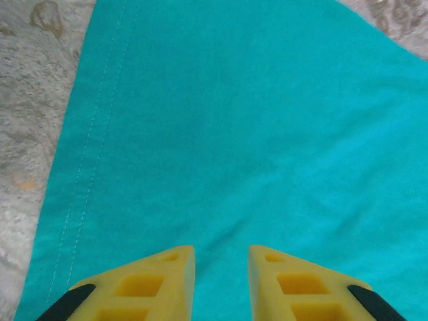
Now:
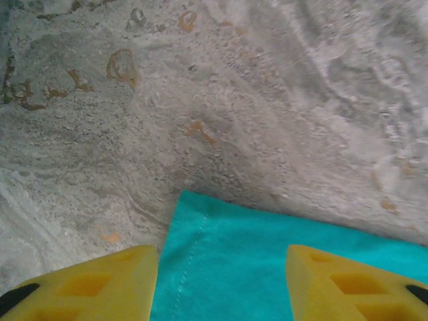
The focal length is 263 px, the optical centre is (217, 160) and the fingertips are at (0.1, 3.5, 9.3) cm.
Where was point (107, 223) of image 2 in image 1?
[22, 169]
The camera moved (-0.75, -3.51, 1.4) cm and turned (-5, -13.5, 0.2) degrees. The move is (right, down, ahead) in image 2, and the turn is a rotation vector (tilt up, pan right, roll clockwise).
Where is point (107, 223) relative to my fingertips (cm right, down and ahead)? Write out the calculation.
Same point in image 1: (22, 169)
Lens distortion: small
Without the rotation = (22, 169) rotated by (5, 13.5, -0.2) degrees = (105, 147)
Disparity in y = 147 - 223 = -76 px
Pixels from centre = 147 - 160 = -13 px
Depth = (focal length * move down - pixels from centre * move ahead) / disparity = (263 * (-3.51) - (-13) * 1.4) / (-76) = (-923.13 - (-18.2)) / (-76) = -904.93 / (-76) = 11.9 cm
Right of the camera = (x - centre x) * depth / focal length = (107 - 217) * 11.9 / 263 = -5.0 cm
Down from the camera = (y - centre y) * depth / focal length = (223 - 160) * 11.9 / 263 = 2.9 cm
Offset = (right, down, depth) - fingertips = (-5.0, 2.9, 11.9) - (0.1, 3.5, 9.3) = (-5.1, -0.6, 2.6) cm
Between the fingers? no
